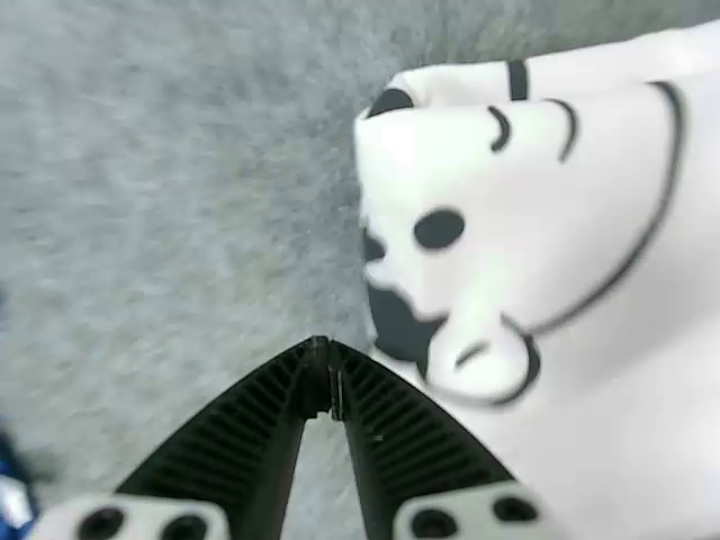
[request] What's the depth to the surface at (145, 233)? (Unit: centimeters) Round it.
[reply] 15 cm
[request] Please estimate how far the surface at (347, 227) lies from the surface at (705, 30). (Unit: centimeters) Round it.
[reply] 11 cm
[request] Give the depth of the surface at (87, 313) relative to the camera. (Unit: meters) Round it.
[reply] 0.16 m
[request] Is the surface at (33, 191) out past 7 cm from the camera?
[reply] Yes
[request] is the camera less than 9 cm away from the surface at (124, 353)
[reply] No
